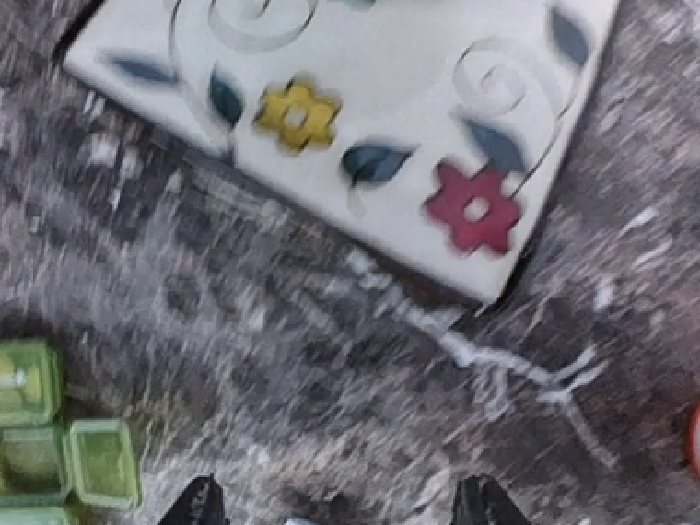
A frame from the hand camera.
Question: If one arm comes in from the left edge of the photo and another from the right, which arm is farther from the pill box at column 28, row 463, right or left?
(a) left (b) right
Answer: (b) right

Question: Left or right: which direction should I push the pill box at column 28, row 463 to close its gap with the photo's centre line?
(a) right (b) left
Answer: (a) right

